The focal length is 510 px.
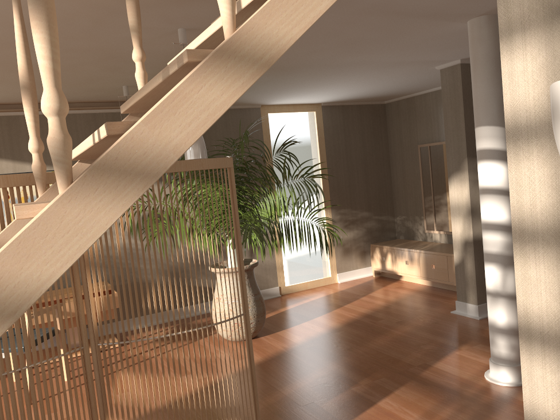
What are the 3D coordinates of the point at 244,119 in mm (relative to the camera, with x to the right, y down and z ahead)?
(-435, -1098, 6189)

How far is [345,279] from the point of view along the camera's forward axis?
691 centimetres

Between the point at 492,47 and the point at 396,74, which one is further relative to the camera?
the point at 396,74

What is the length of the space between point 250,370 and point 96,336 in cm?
76

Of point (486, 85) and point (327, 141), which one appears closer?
point (486, 85)

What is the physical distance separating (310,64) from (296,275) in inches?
124

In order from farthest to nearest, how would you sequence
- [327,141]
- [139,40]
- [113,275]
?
1. [327,141]
2. [113,275]
3. [139,40]

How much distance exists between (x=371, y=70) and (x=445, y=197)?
2382 millimetres

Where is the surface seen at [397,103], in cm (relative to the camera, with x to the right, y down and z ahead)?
(161, -146, 697)

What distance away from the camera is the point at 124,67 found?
3.96 meters

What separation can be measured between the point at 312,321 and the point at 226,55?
14.1 ft

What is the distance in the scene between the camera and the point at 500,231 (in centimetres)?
331

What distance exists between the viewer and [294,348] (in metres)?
4.47

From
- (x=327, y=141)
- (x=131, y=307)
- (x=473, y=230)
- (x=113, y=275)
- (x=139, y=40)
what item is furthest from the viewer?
(x=327, y=141)

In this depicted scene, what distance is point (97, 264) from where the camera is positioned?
88.0 inches

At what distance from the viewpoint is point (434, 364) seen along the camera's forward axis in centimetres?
381

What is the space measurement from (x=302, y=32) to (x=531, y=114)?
0.80m

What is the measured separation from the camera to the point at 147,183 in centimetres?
115

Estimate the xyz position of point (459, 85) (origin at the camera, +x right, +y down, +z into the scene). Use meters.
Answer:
(1.65, -1.14, 4.67)

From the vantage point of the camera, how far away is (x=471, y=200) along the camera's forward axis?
15.5 ft

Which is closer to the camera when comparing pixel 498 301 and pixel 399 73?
pixel 498 301

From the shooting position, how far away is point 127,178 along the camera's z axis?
1.12 meters

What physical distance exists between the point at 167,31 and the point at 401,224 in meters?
4.89
